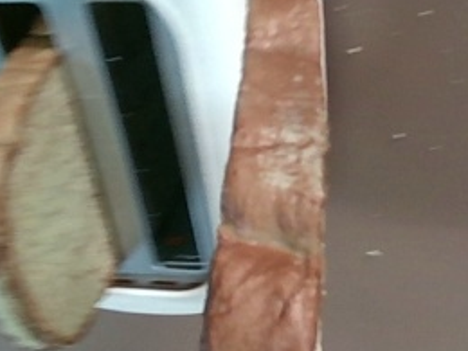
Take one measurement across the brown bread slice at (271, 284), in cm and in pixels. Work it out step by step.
True size ≈ 1.6 cm
Endpoints: (208, 284), (322, 285)
Size in the image = √((322 − 208)² + (285 − 284)²) = 114 px
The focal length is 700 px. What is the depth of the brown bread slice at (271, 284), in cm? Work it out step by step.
Distance from the camera = focal length × true size ÷ size in the image = 700 × 1.6 ÷ 114 = 9.8 cm
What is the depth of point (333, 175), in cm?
48.0
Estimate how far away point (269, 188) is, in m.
0.106
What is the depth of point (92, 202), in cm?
30.6
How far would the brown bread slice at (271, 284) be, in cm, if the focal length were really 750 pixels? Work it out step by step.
Distance from the camera = focal length × true size ÷ size in the image = 750 × 1.6 ÷ 114 = 10.5 cm
